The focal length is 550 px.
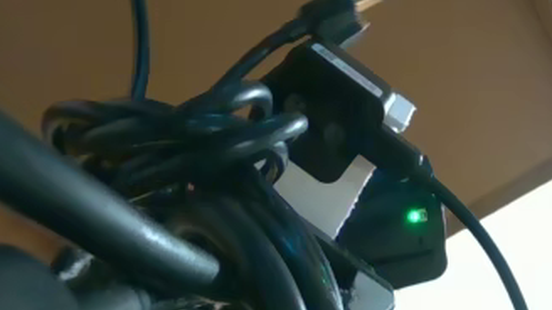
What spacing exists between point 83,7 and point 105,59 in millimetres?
75

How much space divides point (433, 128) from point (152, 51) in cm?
42.9

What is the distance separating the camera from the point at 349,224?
28.5cm

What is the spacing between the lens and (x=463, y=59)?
2.603 ft

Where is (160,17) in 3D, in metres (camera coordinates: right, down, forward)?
(-0.159, -0.193, 0.813)

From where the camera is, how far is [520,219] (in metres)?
2.524

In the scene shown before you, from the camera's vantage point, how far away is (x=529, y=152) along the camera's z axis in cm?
81.7

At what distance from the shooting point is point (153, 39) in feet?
2.689

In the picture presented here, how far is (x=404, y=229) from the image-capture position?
286 millimetres

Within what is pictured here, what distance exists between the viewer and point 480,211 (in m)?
0.844

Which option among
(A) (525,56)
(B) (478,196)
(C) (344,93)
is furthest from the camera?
(B) (478,196)

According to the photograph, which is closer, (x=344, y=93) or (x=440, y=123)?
(x=344, y=93)

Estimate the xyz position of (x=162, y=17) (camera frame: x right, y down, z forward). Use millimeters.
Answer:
(-157, -193, 813)

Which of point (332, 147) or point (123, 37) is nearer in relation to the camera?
point (332, 147)

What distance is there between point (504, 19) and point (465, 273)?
6.813 feet

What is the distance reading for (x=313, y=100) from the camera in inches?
8.71

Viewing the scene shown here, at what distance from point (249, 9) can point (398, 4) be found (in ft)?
0.695

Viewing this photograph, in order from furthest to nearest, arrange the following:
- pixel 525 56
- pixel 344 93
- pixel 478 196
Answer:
1. pixel 478 196
2. pixel 525 56
3. pixel 344 93

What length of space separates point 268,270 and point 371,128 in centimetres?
13.1

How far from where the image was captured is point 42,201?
0.237 ft

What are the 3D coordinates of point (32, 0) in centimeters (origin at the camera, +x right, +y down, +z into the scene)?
(-33.2, -21.1, 81.8)

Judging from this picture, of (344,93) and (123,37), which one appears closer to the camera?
(344,93)

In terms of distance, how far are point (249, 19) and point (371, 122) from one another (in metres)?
0.625
